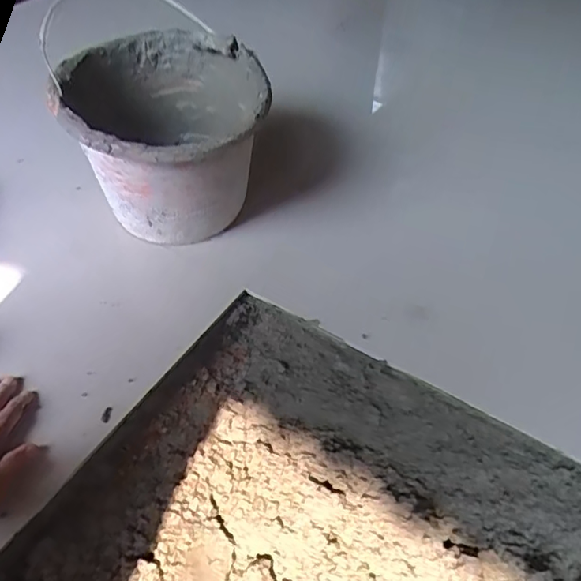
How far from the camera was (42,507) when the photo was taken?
54.3 cm

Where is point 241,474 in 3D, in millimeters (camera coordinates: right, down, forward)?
(-50, 189, 569)

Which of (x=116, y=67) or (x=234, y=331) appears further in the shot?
(x=116, y=67)

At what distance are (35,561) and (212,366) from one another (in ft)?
0.873

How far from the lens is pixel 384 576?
1.675ft

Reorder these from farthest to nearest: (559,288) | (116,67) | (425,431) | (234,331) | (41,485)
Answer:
(559,288)
(116,67)
(234,331)
(425,431)
(41,485)

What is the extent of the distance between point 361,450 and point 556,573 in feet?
0.693

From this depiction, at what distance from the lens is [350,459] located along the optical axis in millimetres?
566

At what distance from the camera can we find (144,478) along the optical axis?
571 millimetres

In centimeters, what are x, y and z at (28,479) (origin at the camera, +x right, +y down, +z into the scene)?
(-26.0, 18.8, 54.9)

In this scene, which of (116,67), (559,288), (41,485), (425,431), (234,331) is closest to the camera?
(41,485)

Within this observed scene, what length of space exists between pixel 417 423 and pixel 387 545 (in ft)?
0.464

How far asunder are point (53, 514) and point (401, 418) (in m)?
0.371

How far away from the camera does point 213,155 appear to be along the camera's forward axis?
24.46 inches

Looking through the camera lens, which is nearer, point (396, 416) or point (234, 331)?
point (396, 416)

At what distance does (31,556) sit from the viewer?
20.34 inches

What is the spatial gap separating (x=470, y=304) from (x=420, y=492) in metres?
0.655

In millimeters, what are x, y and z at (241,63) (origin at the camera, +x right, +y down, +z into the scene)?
(-65, -297, 726)

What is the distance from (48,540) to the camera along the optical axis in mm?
525

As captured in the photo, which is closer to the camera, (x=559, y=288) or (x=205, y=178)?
(x=205, y=178)

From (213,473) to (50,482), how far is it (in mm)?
163

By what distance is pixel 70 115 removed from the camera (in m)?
0.618

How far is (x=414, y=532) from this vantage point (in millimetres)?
513
